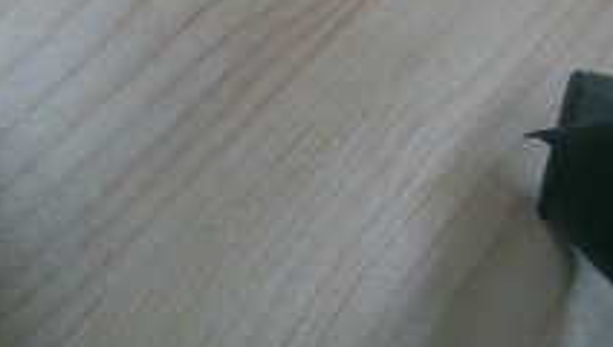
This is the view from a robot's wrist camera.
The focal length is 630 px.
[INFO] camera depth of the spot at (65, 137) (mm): 93
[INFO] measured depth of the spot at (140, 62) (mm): 99
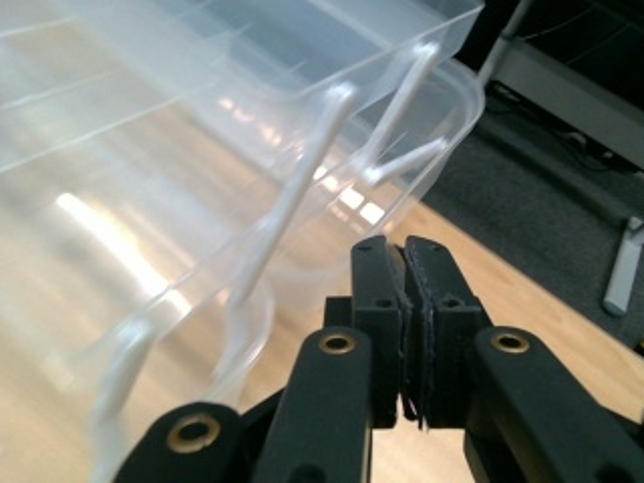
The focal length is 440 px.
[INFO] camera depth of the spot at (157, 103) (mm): 401
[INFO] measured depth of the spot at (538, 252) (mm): 1359
